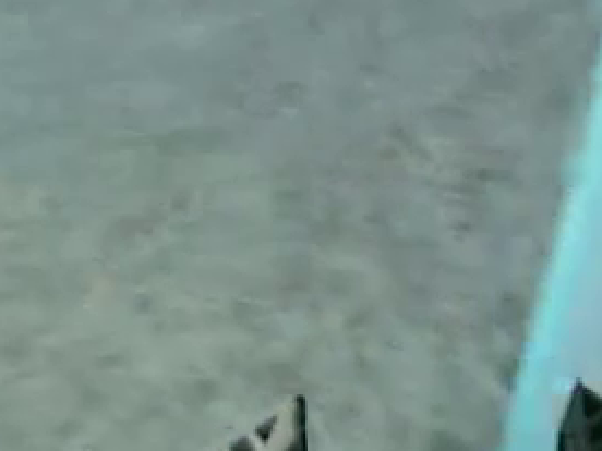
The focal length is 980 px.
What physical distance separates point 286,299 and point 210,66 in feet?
0.361

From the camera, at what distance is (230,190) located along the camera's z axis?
301 millimetres

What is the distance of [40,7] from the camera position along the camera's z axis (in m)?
0.391

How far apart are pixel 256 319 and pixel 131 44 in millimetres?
140

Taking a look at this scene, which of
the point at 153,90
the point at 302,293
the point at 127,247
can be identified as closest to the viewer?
the point at 302,293

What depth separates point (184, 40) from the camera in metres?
0.358

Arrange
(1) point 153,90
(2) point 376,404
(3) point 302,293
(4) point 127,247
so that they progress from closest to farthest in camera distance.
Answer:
(2) point 376,404
(3) point 302,293
(4) point 127,247
(1) point 153,90

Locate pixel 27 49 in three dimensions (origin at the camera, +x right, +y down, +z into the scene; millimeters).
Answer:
(-99, -64, 374)

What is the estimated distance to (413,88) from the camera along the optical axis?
0.312m

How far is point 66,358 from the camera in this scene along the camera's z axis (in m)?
0.273

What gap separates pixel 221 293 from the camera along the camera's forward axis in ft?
0.902

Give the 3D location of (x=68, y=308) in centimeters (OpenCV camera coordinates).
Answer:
(-6.5, 2.3, 28.5)

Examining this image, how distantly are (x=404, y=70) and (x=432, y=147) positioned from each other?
3.8 centimetres

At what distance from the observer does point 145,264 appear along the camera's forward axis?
289mm

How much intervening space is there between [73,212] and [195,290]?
0.057 m

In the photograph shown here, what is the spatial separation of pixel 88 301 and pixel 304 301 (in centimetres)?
6.3

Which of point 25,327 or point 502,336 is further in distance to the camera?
point 25,327

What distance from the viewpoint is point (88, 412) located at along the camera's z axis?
25.9cm

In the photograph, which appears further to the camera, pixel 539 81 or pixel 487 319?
pixel 539 81

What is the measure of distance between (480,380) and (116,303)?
0.107 meters

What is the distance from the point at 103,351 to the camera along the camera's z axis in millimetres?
271

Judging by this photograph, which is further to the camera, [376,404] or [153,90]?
[153,90]

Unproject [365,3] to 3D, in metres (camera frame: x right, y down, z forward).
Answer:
(0.023, -0.078, 0.349)
